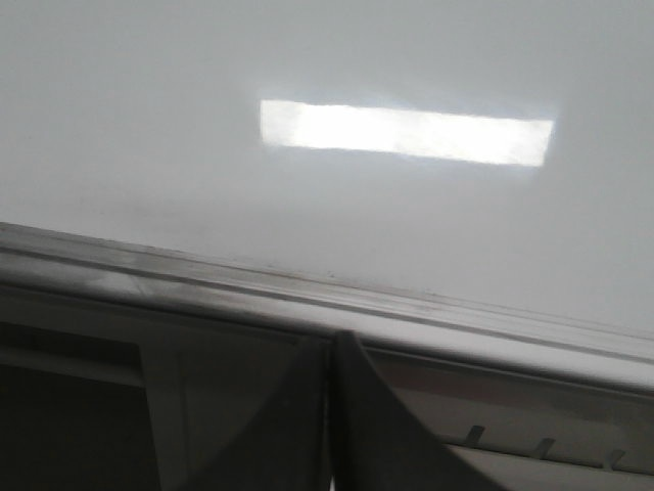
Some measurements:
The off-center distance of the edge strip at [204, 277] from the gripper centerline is 45 millimetres left.
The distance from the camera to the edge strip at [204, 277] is 178 millimetres.
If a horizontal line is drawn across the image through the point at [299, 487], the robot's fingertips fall above it.
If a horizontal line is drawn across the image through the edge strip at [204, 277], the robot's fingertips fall below it.
